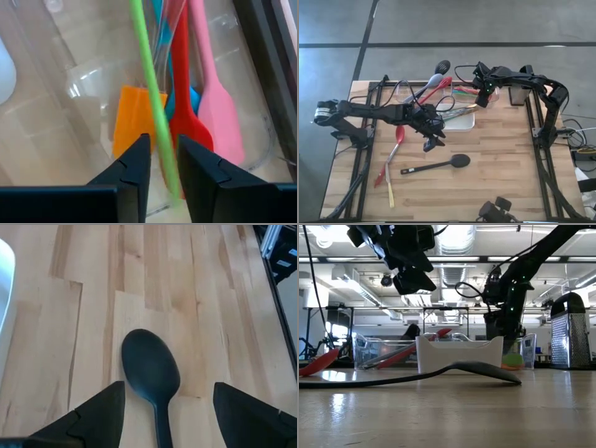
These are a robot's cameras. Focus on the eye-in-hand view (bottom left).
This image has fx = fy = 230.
distance camera to the black spoon at (153, 378): 26.8 centimeters
L/R offset to the black spoon at (153, 378): 0.6 centimeters left
